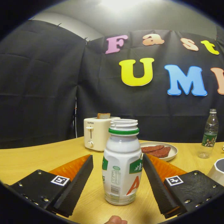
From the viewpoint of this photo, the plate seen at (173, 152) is 31.4 cm away.
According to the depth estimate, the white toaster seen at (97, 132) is 40.7 cm from the camera.
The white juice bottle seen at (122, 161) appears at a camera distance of 10.2 cm.
